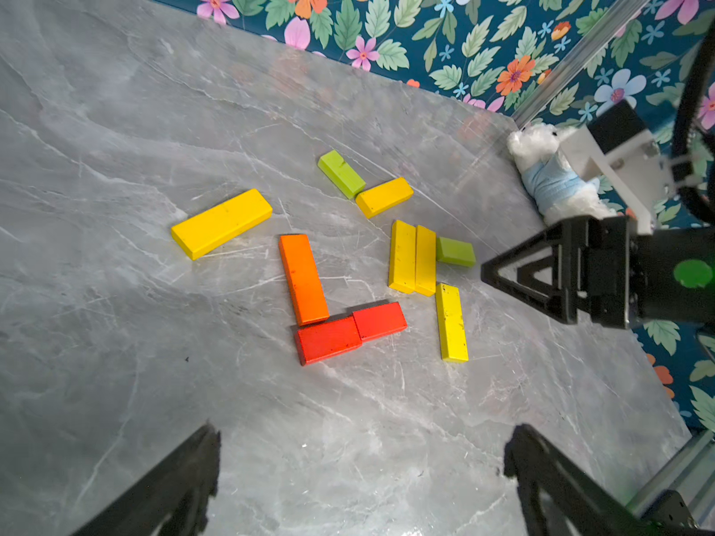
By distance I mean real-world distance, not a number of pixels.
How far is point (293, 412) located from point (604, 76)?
868 mm

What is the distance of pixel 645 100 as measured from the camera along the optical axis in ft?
1.893

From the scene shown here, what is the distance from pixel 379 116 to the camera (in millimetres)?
511

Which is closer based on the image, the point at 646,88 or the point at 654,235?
the point at 654,235

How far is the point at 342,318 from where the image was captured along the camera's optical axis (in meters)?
0.317

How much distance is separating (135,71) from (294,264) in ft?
0.905

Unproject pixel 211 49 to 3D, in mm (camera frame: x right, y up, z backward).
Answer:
(-194, 273, -412)

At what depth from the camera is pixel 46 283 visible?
23.1cm

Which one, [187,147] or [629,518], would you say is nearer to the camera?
[629,518]

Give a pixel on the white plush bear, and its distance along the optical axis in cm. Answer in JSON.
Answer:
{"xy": [546, 181], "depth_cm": 56.2}

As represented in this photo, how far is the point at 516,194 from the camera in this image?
1.959 ft

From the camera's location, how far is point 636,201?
0.672ft

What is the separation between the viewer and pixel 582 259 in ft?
0.642

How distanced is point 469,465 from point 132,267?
0.360 m

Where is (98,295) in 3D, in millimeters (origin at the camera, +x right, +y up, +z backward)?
(-200, -20, -241)

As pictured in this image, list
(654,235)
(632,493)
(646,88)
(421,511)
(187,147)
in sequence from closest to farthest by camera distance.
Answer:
(654,235) < (421,511) < (187,147) < (632,493) < (646,88)

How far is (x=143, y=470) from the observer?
20.8 centimetres

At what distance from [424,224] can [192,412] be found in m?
0.344
